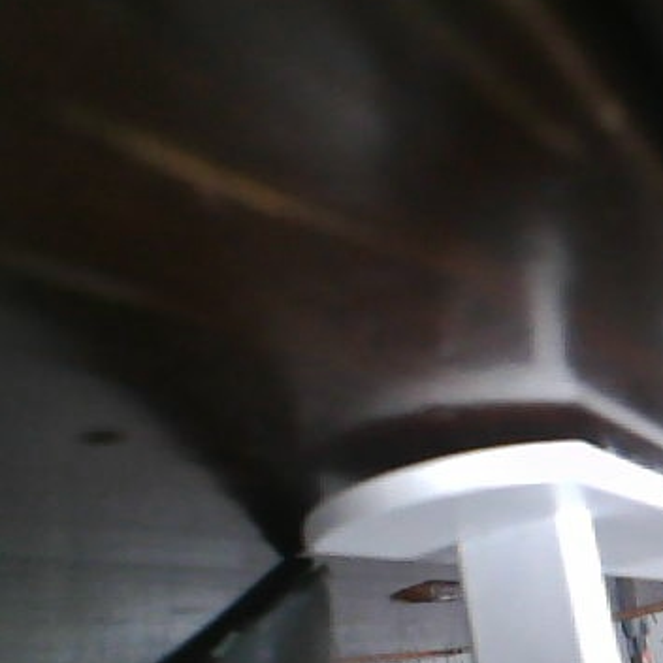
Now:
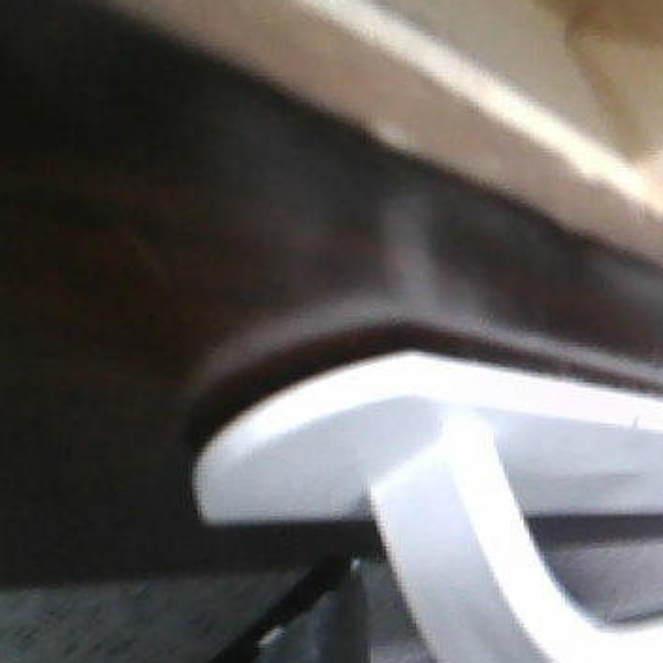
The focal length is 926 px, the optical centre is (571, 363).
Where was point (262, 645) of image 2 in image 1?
on the gripper
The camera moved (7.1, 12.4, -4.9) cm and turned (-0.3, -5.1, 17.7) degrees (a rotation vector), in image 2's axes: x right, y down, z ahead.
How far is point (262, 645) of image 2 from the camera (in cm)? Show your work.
Same point in image 1: it moves with the camera, so can't triangulate
Depth ~ 8.8 cm
